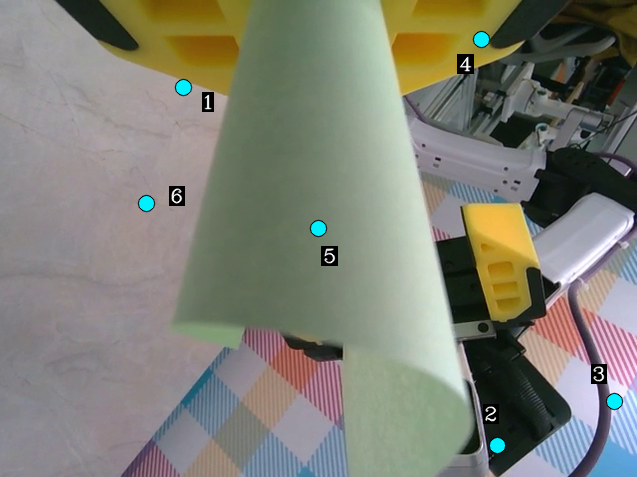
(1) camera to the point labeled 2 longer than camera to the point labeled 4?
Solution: Yes.
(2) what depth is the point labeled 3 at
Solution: About 24 inches from the camera.
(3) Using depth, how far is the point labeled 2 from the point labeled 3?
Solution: About 21 inches apart.
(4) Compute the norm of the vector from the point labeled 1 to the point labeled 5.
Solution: About 18 inches.
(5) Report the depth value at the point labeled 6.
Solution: Its depth is about 18 inches.
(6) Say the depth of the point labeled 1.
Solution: Approximately 17 inches.
